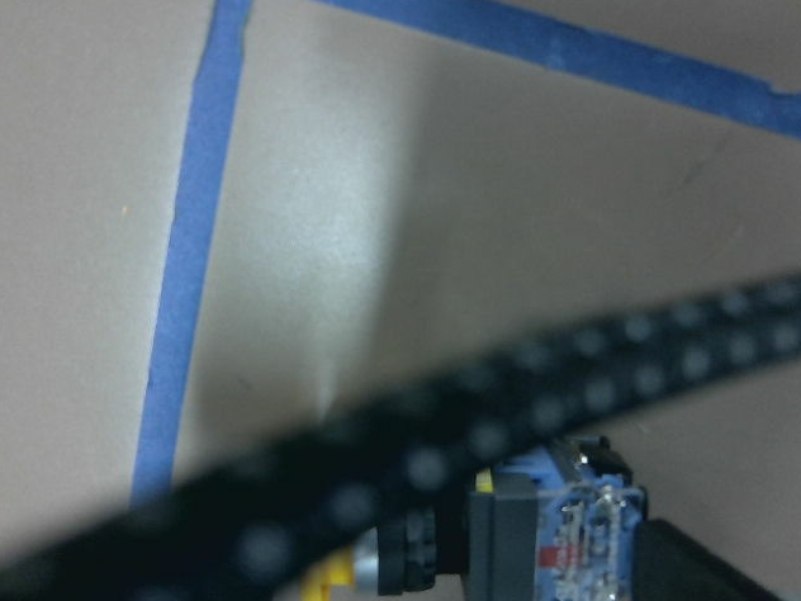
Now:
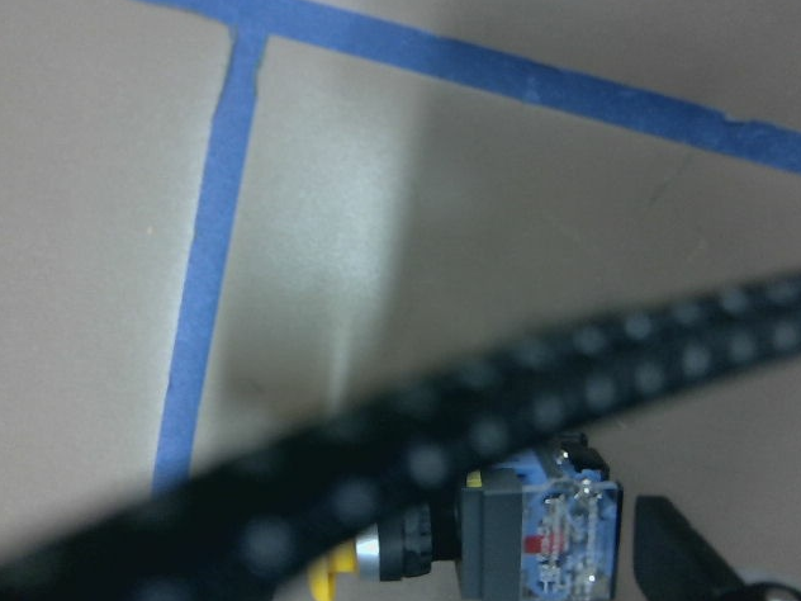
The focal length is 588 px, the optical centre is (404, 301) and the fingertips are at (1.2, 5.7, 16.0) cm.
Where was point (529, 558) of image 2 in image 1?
[543, 572]
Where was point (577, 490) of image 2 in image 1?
[597, 496]
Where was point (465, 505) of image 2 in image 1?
[474, 511]
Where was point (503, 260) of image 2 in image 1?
[518, 247]
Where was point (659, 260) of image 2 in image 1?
[692, 249]
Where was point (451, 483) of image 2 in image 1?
[456, 488]
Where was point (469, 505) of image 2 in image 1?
[478, 511]
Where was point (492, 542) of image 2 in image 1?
[502, 553]
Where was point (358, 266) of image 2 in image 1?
[357, 252]
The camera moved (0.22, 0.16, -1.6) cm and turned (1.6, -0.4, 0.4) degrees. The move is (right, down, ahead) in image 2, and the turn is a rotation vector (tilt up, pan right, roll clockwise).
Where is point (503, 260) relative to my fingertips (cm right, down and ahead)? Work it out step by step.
Same point in image 1: (518, 247)
Lens distortion: small
Corrected for the turn = (518, 247) rotated by (-1.6, 0.4, -0.4) degrees = (522, 263)
Shift in x = 522 - 503 = 19 px
Pixels from centre = 522 - 404 = 118 px
Depth = (focal length × move right - pixels from centre × move ahead) / shift = (588 × 0.22 - 118 × (-1.6)) / 19 = (129.36 - (-188.8)) / 19 = 318.16 / 19 = 16.7 cm
Right of the camera = (x - centre x) × depth / focal length = (503 - 404) × 16.7 / 588 = 2.8 cm
Down from the camera = (y - centre y) × depth / focal length = (260 - 301) × 16.7 / 588 = -1.2 cm
Offset = (right, down, depth) - fingertips = (2.8, -1.2, 16.7) - (1.2, 5.7, 16.0) = (1.6, -6.9, 0.7) cm
Would the fingertips close on that exact spot? no
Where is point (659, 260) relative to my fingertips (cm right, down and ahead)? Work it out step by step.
Same point in image 1: (692, 249)
Lens distortion: small
Corrected for the turn = (692, 249) rotated by (-1.6, 0.4, -0.4) degrees = (696, 263)
Shift in x = 696 - 659 = 37 px
Pixels from centre = 696 - 404 = 292 px
Depth = (focal length × move right - pixels from centre × move ahead) / shift = (588 × 0.22 - 292 × (-1.6)) / 37 = (129.36 - (-467.2)) / 37 = 596.56 / 37 = 16.1 cm
Right of the camera = (x - centre x) × depth / focal length = (659 - 404) × 16.1 / 588 = 7.0 cm
Down from the camera = (y - centre y) × depth / focal length = (260 - 301) × 16.1 / 588 = -1.1 cm
Offset = (right, down, depth) - fingertips = (7.0, -1.1, 16.1) - (1.2, 5.7, 16.0) = (5.8, -6.8, 0.1) cm
Would the fingertips close on that exact spot? no
